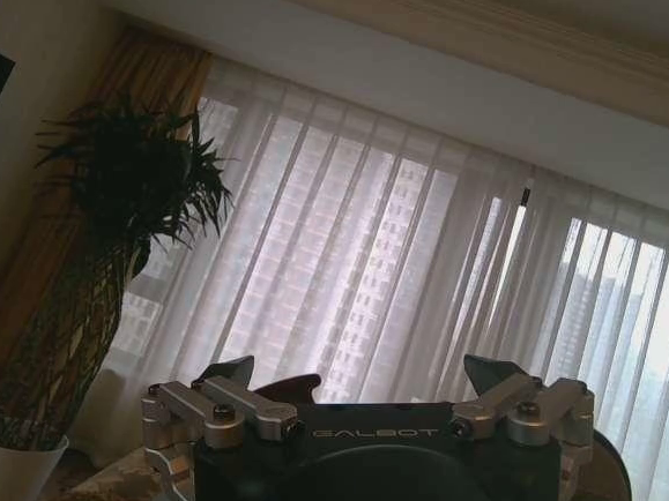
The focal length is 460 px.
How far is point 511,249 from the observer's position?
8.403 feet

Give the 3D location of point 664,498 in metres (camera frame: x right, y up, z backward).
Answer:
(1.722, -1.292, -2.318)

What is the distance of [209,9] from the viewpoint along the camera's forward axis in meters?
2.073

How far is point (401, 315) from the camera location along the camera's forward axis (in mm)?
2472

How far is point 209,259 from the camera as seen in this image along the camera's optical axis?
8.274ft

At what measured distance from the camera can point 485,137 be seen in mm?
2354

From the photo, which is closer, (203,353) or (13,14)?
(13,14)

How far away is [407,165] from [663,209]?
151.3 cm

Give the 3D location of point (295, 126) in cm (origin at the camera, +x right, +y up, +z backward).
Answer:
(-22.6, 72.0, -265.3)

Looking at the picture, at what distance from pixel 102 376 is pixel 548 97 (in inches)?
99.93

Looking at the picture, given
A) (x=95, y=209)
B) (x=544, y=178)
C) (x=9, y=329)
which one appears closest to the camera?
(x=95, y=209)

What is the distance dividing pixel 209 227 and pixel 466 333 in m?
1.518

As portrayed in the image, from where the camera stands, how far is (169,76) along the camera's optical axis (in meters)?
2.529

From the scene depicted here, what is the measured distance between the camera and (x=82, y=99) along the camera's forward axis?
2.421 meters

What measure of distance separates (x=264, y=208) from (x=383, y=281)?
0.780m

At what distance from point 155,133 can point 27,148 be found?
36.49 inches

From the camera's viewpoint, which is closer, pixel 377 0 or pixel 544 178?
pixel 377 0

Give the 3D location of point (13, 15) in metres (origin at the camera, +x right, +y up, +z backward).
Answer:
(-1.339, 0.981, -1.914)

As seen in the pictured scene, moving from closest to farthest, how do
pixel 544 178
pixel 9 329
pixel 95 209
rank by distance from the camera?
1. pixel 95 209
2. pixel 9 329
3. pixel 544 178

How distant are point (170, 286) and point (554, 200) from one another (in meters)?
2.232

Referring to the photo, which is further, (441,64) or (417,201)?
(417,201)

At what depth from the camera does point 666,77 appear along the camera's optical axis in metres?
1.724

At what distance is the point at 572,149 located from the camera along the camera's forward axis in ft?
7.018
